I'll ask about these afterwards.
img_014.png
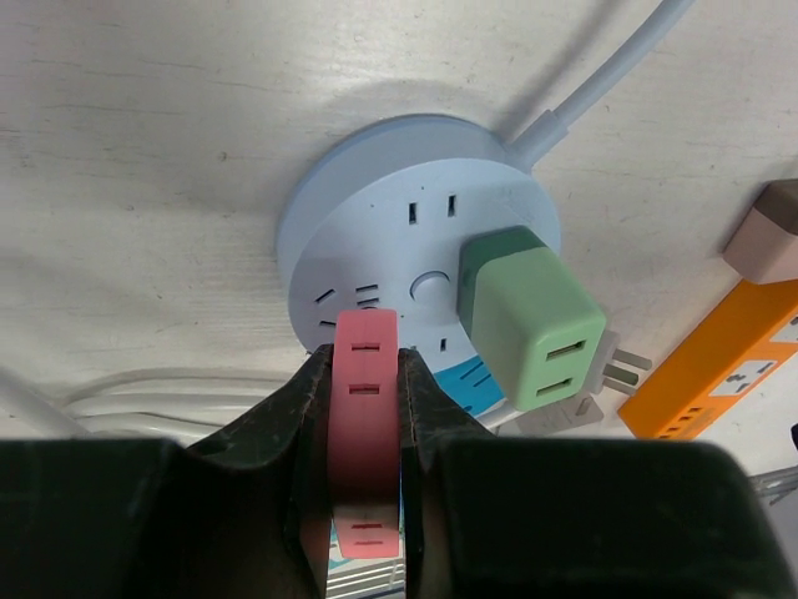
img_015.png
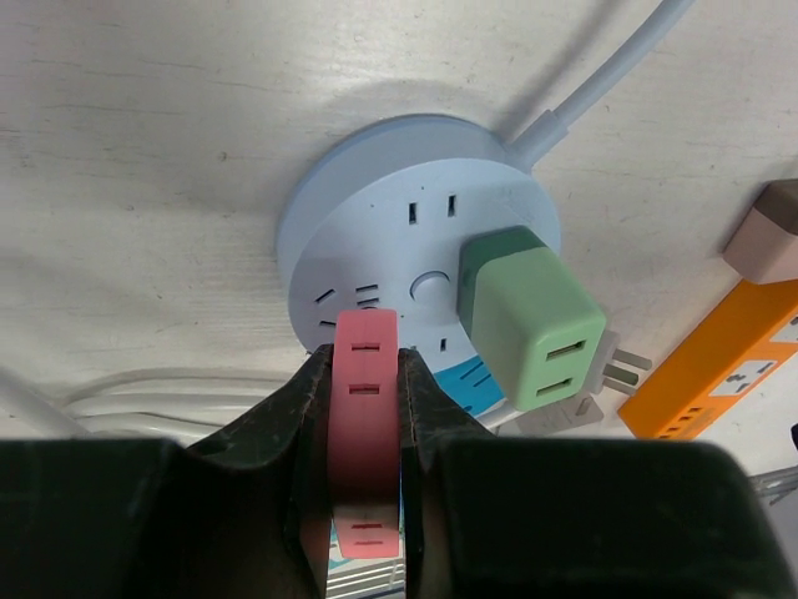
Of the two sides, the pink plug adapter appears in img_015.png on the right.
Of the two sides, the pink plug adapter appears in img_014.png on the right.
